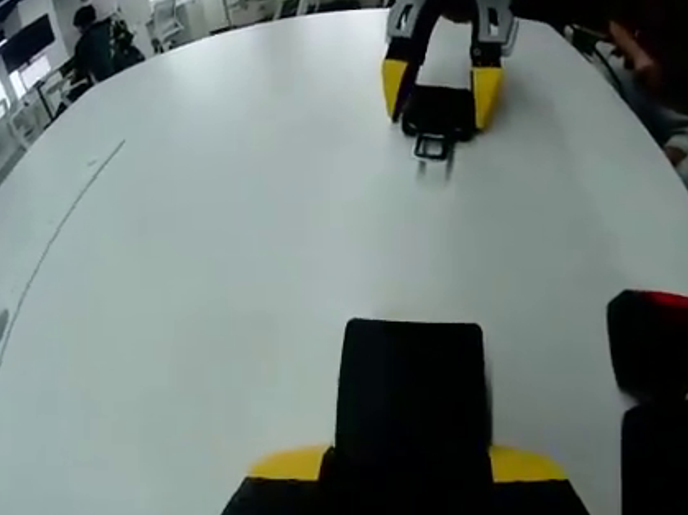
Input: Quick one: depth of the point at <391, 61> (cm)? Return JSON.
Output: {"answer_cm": 23.5}
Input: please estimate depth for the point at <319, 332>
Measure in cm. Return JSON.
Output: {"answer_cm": 15.8}
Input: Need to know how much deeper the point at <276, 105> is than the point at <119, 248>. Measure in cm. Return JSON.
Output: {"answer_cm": 8.2}
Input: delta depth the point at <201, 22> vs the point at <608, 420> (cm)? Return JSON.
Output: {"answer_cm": 321.6}
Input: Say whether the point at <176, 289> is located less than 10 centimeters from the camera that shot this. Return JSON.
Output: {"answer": false}
